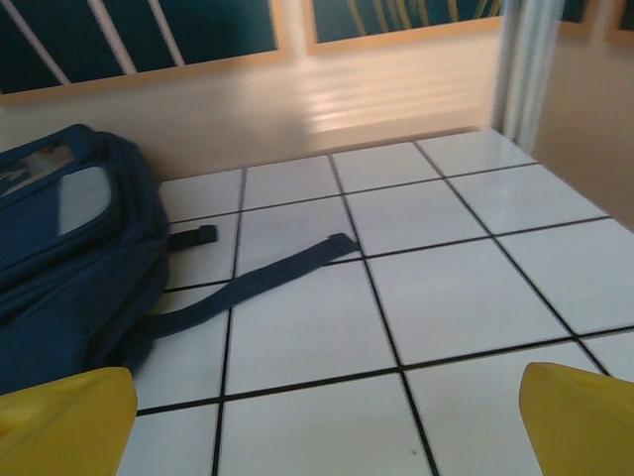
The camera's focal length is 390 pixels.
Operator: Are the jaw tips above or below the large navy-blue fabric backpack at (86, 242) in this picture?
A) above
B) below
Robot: B
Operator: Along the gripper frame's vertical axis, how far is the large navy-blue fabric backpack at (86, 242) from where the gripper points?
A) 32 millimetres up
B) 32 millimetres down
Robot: B
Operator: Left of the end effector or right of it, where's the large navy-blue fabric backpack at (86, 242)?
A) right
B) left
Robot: B
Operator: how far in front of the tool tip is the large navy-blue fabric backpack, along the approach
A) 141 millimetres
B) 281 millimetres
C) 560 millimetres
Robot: A
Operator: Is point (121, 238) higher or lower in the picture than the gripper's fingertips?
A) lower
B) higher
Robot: B
